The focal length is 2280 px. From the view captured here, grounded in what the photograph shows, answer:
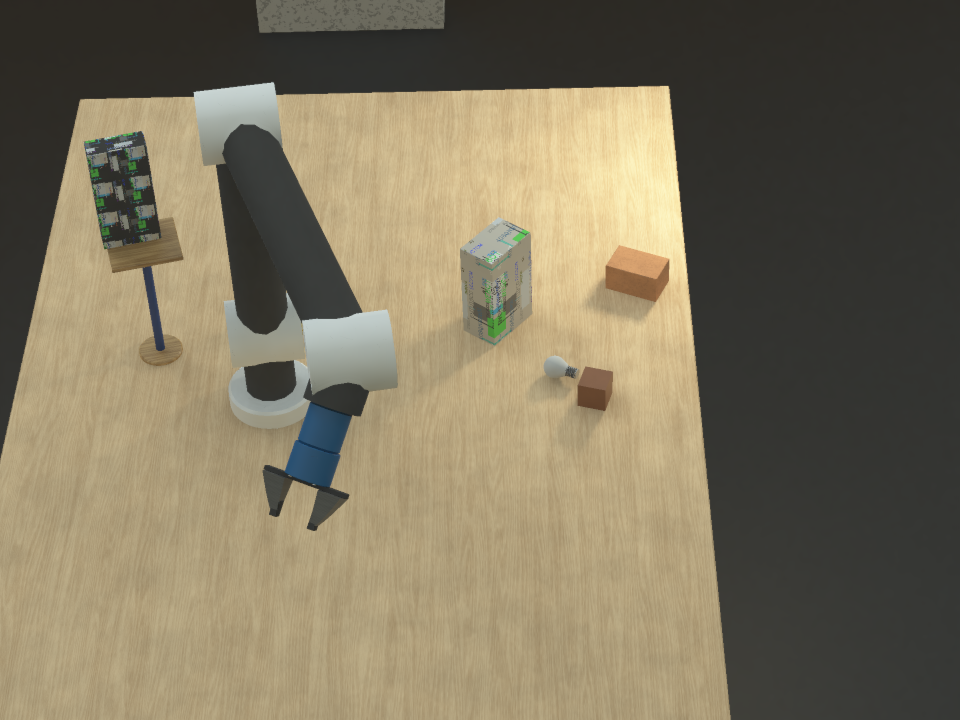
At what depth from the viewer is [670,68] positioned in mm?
5197

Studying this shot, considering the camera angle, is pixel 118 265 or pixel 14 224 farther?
pixel 14 224

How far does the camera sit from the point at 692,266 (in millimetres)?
4687

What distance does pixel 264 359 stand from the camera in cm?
334.2

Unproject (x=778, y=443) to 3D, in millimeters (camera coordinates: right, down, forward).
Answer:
(563, 158, 4303)

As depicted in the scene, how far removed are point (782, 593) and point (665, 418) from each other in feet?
2.44

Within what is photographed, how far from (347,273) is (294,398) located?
1.096 feet

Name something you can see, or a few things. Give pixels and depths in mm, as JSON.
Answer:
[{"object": "bulb", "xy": [559, 368], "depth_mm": 3458}]

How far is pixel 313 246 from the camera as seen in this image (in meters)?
2.91

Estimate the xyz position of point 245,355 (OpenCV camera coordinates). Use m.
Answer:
(-0.342, -0.007, 3.326)

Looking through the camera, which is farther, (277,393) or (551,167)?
(551,167)

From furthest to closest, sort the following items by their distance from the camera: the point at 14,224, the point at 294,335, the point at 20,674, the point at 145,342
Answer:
the point at 14,224 > the point at 145,342 > the point at 294,335 > the point at 20,674

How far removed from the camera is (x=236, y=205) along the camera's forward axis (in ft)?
10.25

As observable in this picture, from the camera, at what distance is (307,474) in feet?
9.33

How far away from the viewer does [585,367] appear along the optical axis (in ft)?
11.27

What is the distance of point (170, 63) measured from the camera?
527.1cm

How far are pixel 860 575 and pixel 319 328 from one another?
156.0cm

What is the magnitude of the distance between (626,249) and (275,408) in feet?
2.08
